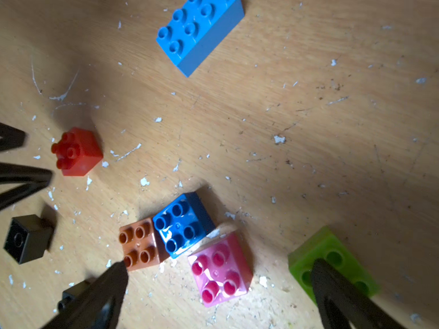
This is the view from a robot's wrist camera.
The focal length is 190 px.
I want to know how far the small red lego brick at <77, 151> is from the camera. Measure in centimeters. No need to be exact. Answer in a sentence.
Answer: The depth at the small red lego brick at <77, 151> is 17cm.
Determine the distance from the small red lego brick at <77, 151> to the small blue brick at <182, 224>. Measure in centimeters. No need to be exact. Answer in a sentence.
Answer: The small red lego brick at <77, 151> and the small blue brick at <182, 224> sit about 12cm from each other.
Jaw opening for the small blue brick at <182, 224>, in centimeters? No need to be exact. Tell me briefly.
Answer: The small blue brick at <182, 224> is roughly 4cm across.
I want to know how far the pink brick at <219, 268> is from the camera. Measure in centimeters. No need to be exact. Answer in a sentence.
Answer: From the viewpoint of this photo, the pink brick at <219, 268> is 12cm away.
